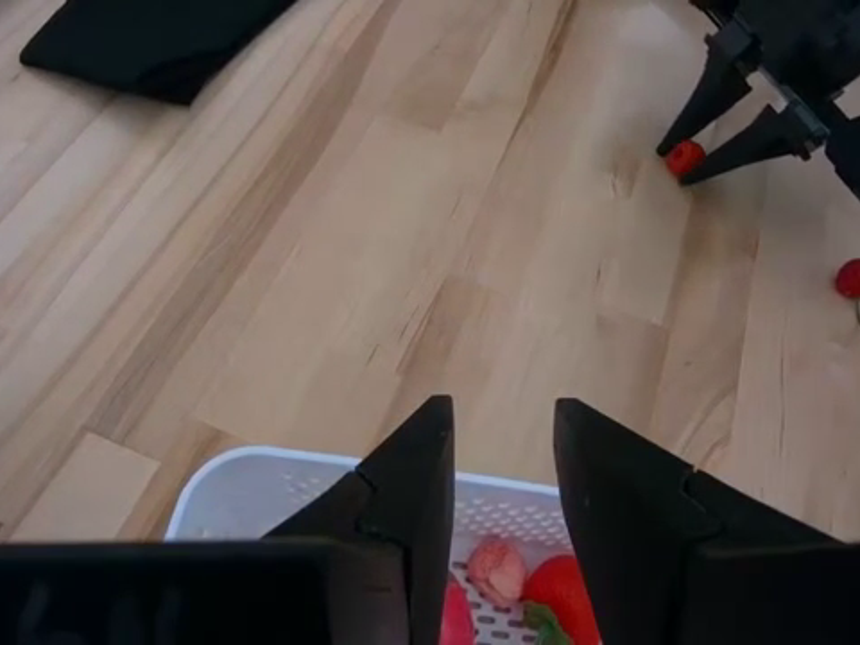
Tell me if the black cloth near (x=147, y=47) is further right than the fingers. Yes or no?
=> No
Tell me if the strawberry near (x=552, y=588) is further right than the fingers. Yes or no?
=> Yes
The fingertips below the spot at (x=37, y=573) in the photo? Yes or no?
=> No
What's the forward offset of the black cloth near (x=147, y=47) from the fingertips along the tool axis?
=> 33.1 centimetres
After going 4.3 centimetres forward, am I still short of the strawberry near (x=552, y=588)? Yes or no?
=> Yes
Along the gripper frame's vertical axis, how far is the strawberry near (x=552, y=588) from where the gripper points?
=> Down by 13.7 centimetres
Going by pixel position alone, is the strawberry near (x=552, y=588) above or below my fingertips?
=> Below
